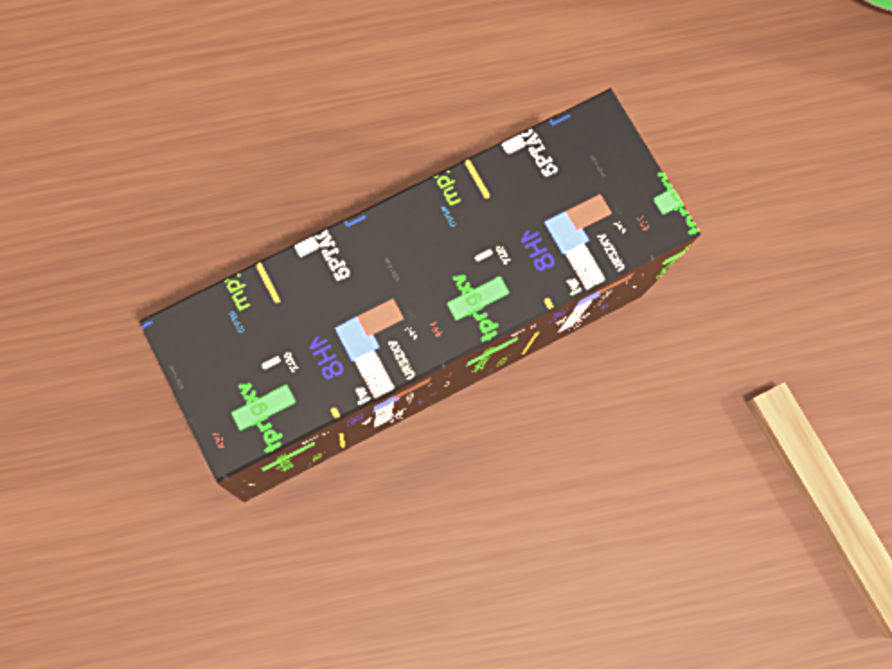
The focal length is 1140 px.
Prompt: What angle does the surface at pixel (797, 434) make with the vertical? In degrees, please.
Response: 90

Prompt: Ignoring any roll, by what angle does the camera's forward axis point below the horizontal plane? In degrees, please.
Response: 77

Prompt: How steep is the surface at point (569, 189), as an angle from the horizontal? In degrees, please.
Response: 0

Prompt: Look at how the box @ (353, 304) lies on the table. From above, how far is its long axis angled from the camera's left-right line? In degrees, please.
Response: 28

